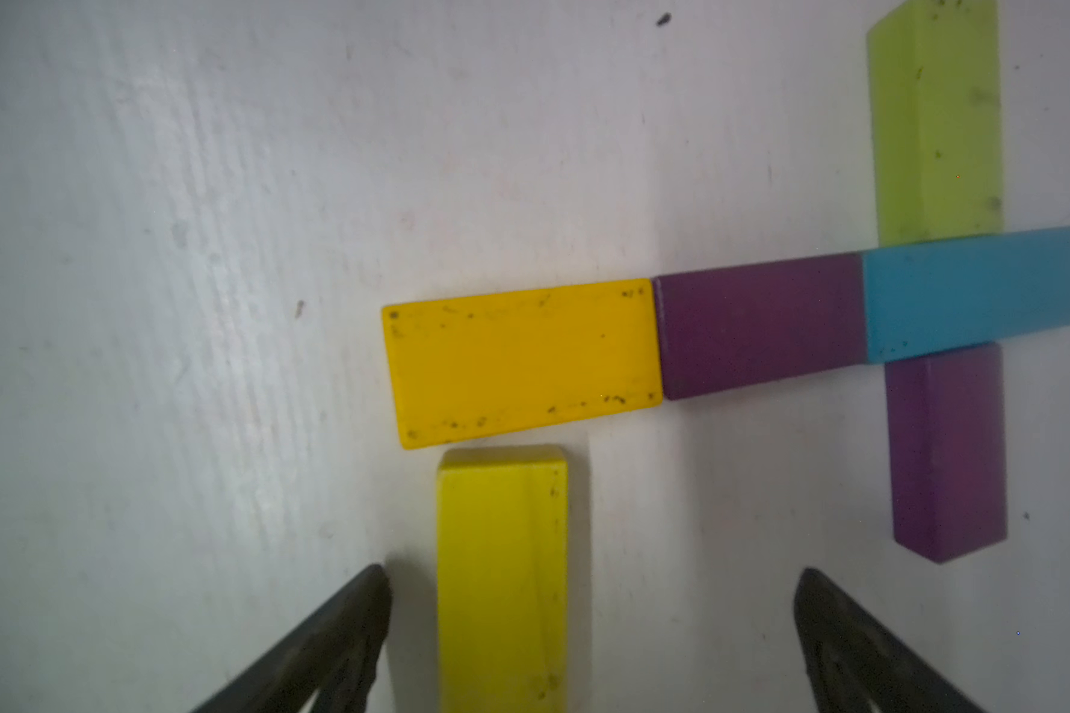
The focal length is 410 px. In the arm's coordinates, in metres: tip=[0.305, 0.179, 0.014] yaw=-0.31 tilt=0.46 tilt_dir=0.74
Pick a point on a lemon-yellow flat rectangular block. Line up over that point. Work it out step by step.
Lemon-yellow flat rectangular block: at (502, 582)
Where the gripper would land: (572, 561)
Error right in the image ≈ -0.018 m
Error up in the image ≈ 0.005 m (as if seen from straight overhead; perspective puts the point's pixel below the landing spot)
Image right, in the arm's axes = (cos(yaw), sin(yaw)) = (cos(-0.31), sin(-0.31)) = (0.952, -0.305)
Image up, in the arm's axes = (-sin(yaw), cos(yaw)) = (0.305, 0.952)
Move = error right · image right + error up · image up = -0.018 · (0.952, -0.305) + 0.005 · (0.305, 0.952) = (-0.016, 0.010) m
Goal = tip + move = (0.305, 0.179) + (-0.016, 0.010) = (0.289, 0.189) m
Distance to move = √((-0.016)² + 0.010²) = 0.019 m
Lined up to begin with (within 0.02 m)? 0.019 < 0.02, so yes
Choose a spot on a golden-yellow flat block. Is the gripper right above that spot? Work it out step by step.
Golden-yellow flat block: at (521, 362)
Where the gripper would land: (572, 561)
Error right in the image ≈ -0.014 m
Error up in the image ≈ 0.050 m
Image right, in the arm's axes = (cos(yaw), sin(yaw)) = (cos(-0.31), sin(-0.31)) = (0.952, -0.305)
Image up, in the arm's axes = (-sin(yaw), cos(yaw)) = (0.305, 0.952)
Move = error right · image right + error up · image up = -0.014 · (0.952, -0.305) + 0.050 · (0.305, 0.952) = (0.002, 0.052) m
Goal = tip + move = (0.305, 0.179) + (0.002, 0.052) = (0.307, 0.231) m
Distance to move = √(0.002² + 0.052²) = 0.052 m
Lined up (within 0.02 m)? 0.052 ≥ 0.02, so no
